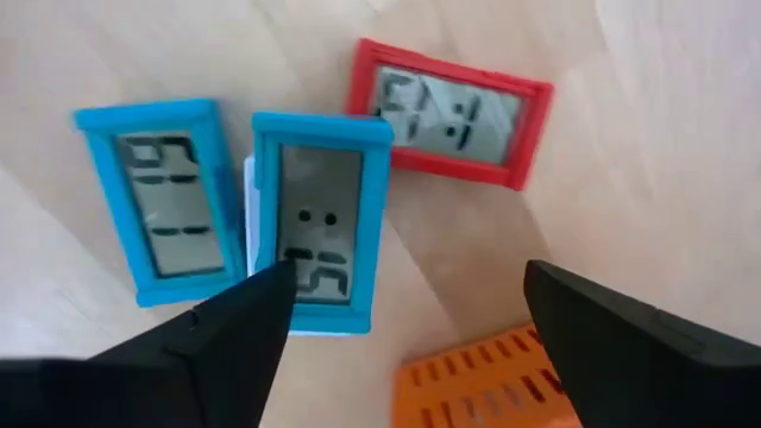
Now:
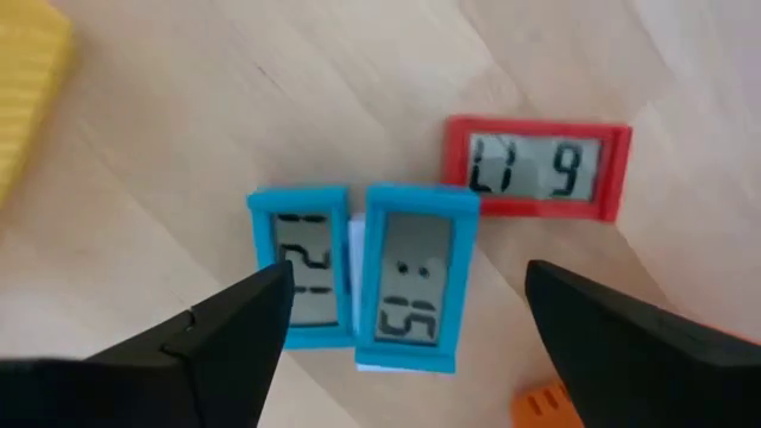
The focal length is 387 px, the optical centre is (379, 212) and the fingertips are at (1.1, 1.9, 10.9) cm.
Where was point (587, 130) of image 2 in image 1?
[508, 81]
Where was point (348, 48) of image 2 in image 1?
out of view
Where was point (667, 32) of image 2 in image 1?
out of view
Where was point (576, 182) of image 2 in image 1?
[489, 140]
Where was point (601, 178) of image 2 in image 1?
[515, 140]
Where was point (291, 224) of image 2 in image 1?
[145, 148]
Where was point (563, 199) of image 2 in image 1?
[473, 158]
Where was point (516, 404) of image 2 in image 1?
[399, 375]
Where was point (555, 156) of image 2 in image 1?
[470, 106]
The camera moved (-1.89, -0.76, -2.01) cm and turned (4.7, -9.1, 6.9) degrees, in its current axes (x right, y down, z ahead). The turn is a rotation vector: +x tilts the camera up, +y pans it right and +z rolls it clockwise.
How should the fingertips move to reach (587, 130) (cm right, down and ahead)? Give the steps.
Same point in image 1: (508, 81)
Lens distortion: small
With the camera's turn undone = (508, 81) rotated by (-4.7, 9.1, -6.9) degrees = (560, 90)
Shift in y = 90 - 130 = -40 px
Pixels from centre = 90 - 212 = -122 px
Depth = (focal length * move down - pixels from centre * move ahead) / shift = (387 * (-0.76) - (-122) * (-2.01)) / (-40) = (-294.12 - 245.22) / (-40) = -539.34 / (-40) = 13.5 cm
Right of the camera = (x - centre x) * depth / focal length = (587 - 379) * 13.5 / 387 = 7.3 cm
Down from the camera = (y - centre y) * depth / focal length = (130 - 212) * 13.5 / 387 = -2.9 cm
From the fingertips = (right, down, depth) - fingertips = (7.3, -2.9, 13.5) - (1.1, 1.9, 10.9) = (6.2, -4.8, 2.6) cm
Would the fingertips close on that exact spot? no
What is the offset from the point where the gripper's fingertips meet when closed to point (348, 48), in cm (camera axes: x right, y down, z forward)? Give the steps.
Same point in image 1: out of view, so can't triangulate
Estimated depth ~ 14.1 cm
Right of the camera = (x - centre x) * depth / focal length = (348 - 379) * 14.1 / 387 = -1.1 cm
Down from the camera = (y - centre y) * depth / focal length = (48 - 212) * 14.1 / 387 = -6.0 cm
From the fingertips = (right, down, depth) - fingertips = (-1.1, -6.0, 14.1) - (1.1, 1.9, 10.9) = (-2.2, -7.9, 3.2) cm
Would the fingertips close on that exact spot? no
